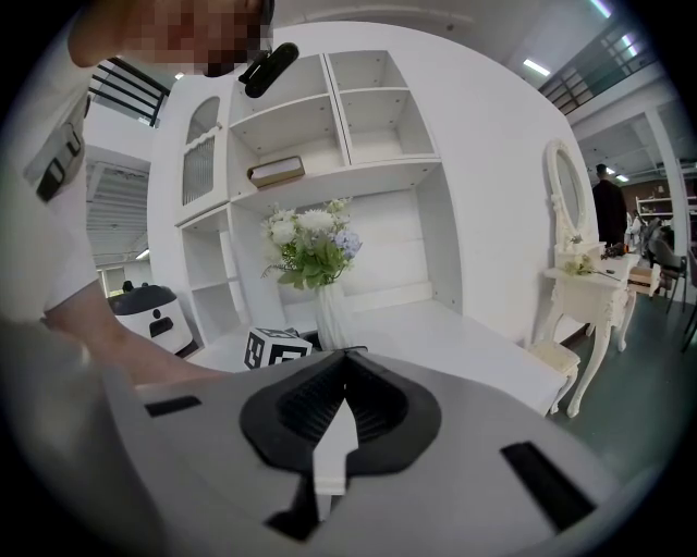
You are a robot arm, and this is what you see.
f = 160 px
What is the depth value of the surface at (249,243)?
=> Approx. 54.2 centimeters
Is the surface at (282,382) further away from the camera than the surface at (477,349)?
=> No
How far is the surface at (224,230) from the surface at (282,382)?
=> Approx. 85.8 centimeters
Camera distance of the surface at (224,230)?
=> Approx. 65.9 centimeters
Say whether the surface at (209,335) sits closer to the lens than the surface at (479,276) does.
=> Yes
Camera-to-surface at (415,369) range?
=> Approx. 8.1 centimeters
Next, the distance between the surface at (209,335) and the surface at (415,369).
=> Approx. 78.9 centimeters
